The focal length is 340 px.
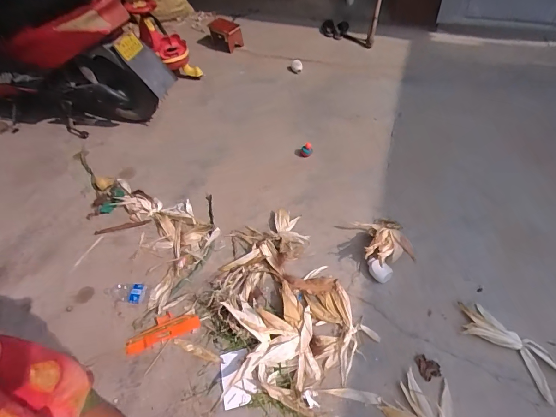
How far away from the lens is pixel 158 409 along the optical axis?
1262 mm

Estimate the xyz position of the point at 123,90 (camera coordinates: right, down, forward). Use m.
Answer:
(-0.948, -0.729, 2.194)

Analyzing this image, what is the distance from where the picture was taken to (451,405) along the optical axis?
117.6cm

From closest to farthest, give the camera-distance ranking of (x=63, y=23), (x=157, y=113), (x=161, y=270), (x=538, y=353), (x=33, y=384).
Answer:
(x=33, y=384)
(x=538, y=353)
(x=161, y=270)
(x=63, y=23)
(x=157, y=113)

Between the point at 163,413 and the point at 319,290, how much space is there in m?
0.724

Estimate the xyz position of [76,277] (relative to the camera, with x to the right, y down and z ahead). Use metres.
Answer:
(-0.933, 0.321, 1.674)

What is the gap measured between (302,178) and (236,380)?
108.3 centimetres

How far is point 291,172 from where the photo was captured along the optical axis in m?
1.972

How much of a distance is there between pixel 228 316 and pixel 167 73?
5.368 feet

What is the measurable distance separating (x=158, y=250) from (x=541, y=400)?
1678mm

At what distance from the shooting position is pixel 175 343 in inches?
55.50

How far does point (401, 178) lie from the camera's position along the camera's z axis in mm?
1716

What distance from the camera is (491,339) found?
1.270 metres

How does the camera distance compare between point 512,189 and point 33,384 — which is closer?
point 33,384

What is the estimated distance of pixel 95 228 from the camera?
186.8 centimetres

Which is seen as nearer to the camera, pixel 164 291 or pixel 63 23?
pixel 164 291

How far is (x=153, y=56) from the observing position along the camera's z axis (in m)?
2.044

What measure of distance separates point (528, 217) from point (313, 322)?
4.055 feet

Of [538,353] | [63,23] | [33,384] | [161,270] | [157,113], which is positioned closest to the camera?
[33,384]

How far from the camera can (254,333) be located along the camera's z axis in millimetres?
1318

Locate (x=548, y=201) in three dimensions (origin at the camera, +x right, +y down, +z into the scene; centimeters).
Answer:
(135.3, -3.5, 162.9)

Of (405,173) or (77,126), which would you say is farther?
(77,126)

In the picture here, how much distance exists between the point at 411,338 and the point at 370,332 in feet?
0.509
